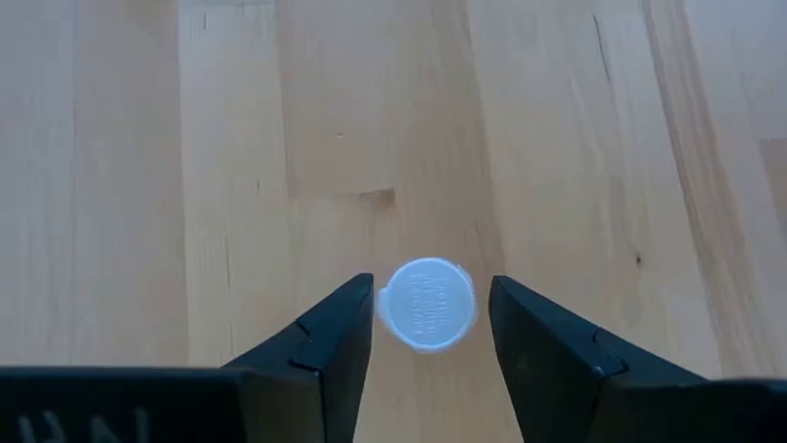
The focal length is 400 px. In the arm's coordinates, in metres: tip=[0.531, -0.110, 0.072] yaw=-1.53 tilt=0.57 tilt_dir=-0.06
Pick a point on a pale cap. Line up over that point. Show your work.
Pale cap: at (427, 303)
Where the gripper would land: (428, 296)
Gap right in the image ≈ -0.001 m
Gap up in the image ≈ -0.002 m
Image right, in the arm's axes = (cos(yaw), sin(yaw)) = (cos(-1.53), sin(-1.53)) = (0.041, -0.999)
Image up, in the arm's axes = (-sin(yaw), cos(yaw)) = (0.999, 0.041)
Move = gap right × image right + gap up × image up = -0.001 × (0.041, -0.999) + (-0.002) × (0.999, 0.041) = (-0.002, 0.001) m
Goal = tip + move = (0.531, -0.110) + (-0.002, 0.001) = (0.529, -0.109) m
Length of the move = √((-0.002)² + 0.001²) = 0.002 m
Lined up to begin with (within 0.02 m)? 0.002 < 0.02, so yes
